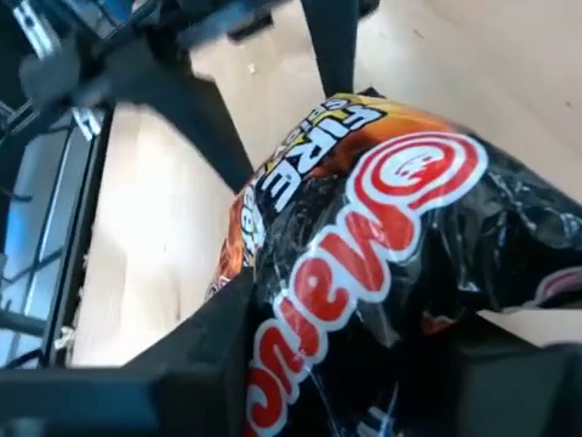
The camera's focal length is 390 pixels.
I need to know which of pixel (147,290) and pixel (461,363) is farther from the camera.
Answer: pixel (147,290)
I need to know which of pixel (580,319) and pixel (433,328) is farther from the camera.
Answer: pixel (580,319)
I need to know which of pixel (91,242) and pixel (546,226) is farther from the camera.
Answer: pixel (91,242)
What's the distance to pixel (557,124) from the camera position (centimetres)? Roughly is fine.
Answer: 15 cm
Quick check: how far is pixel (147,290) from pixel (557,124) (centimetres)? Roughly is fine.
Answer: 21 cm
I'm wondering how far pixel (433,328) is from pixel (91,242). In centimetres, please. Roughly is fine.
Answer: 28 cm
What distance separates pixel (546,226) from pixel (580,319) (centimetres)? Roughly is fine.
Answer: 7 cm
